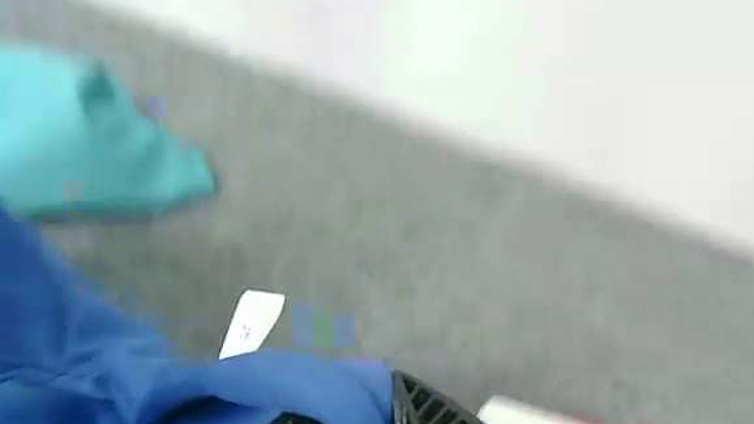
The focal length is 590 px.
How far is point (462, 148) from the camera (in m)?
0.51
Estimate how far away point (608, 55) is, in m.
0.42
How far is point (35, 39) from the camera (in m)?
0.44
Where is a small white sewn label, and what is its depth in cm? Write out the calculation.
Pixel: (258, 309)
Opposite edges: (232, 319), (269, 333)
Size in the image = √((269 - 232)² + (333 - 319)²) = 40 px
Actual size ≈ 2.5 cm
Distance from the camera = focal length × actual size / size in the image = 590 × 2.5 / 40 = 36.9 cm
